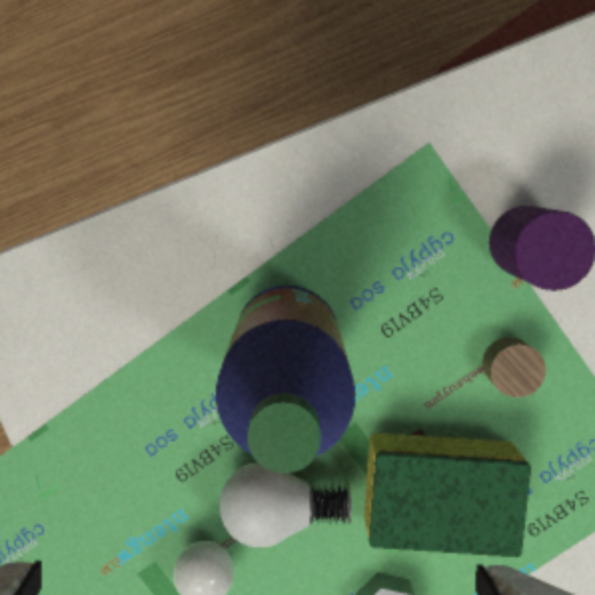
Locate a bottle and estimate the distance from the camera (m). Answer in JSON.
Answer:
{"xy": [284, 380], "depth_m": 0.330}

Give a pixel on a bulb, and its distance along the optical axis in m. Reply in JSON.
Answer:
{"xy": [276, 506], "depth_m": 0.460}

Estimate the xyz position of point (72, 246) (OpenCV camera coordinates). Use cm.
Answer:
(-14.6, -3.3, 48.1)

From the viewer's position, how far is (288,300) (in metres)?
0.428

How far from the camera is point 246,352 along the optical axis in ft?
1.153

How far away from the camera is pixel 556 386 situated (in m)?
0.498

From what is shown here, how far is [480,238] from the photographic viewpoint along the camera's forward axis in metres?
0.481

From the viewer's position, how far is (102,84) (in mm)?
1358

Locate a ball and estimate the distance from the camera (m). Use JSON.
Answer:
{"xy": [204, 574], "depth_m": 0.479}

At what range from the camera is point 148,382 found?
1.626ft

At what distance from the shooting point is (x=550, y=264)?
16.73 inches

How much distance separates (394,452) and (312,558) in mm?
108

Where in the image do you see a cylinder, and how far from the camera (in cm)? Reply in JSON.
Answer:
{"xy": [544, 246], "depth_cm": 42.3}

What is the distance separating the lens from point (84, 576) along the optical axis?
1.703 ft

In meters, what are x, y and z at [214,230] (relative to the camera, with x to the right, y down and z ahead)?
(-0.054, -0.043, 0.479)

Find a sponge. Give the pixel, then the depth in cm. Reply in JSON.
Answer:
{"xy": [446, 496], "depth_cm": 46.8}
